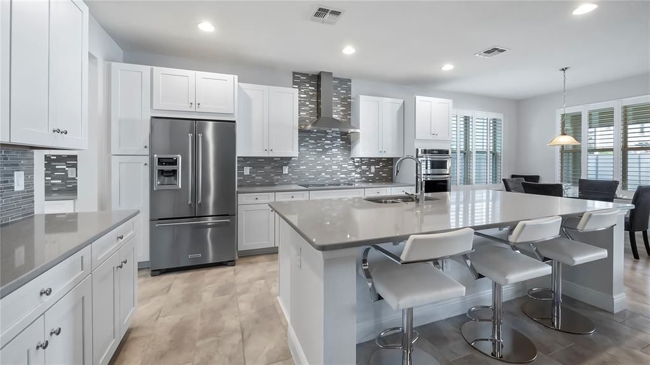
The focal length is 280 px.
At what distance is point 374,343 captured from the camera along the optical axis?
1.91 meters

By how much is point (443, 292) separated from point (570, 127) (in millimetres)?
6140

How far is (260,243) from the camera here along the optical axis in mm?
3744

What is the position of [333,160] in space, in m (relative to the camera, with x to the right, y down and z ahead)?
(0.15, -0.38, 4.77)

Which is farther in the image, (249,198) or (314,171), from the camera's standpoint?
(314,171)

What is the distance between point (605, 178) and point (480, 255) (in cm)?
512

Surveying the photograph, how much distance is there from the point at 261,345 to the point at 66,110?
6.24 ft

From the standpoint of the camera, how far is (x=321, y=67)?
13.8 feet

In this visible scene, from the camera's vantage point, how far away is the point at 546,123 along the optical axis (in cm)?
586

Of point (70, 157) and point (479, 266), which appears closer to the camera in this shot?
point (479, 266)

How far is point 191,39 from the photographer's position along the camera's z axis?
128 inches

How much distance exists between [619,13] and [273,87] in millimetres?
3808

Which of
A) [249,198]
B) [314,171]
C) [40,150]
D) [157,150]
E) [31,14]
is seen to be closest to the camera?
[31,14]

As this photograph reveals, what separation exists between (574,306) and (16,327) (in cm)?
350

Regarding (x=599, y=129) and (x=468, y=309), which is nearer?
(x=468, y=309)

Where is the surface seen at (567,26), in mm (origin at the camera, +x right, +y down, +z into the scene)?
(2550, -1640, 2959)

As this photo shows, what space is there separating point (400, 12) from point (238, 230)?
9.98ft

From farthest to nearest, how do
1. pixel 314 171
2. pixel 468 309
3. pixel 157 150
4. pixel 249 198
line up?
1. pixel 314 171
2. pixel 249 198
3. pixel 157 150
4. pixel 468 309

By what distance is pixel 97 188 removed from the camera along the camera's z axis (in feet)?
9.55

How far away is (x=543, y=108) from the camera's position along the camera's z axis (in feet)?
19.4

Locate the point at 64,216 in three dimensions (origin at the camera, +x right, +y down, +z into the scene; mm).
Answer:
(-1688, 222, 1825)

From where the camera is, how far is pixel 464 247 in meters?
1.38

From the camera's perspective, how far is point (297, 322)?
1.74m
